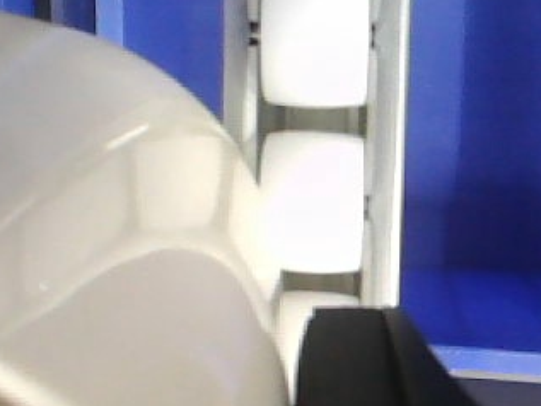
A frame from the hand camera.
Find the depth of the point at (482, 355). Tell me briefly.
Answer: The depth is 47.7cm.
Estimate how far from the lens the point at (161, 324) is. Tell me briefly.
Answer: I'd say 8.7cm.
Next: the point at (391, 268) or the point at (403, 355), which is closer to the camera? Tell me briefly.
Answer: The closer one is the point at (403, 355).
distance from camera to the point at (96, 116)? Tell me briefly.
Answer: 10.1cm from the camera.
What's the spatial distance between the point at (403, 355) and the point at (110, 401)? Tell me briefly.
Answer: approx 3.9cm
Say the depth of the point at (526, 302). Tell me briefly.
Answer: That's 56.7cm.
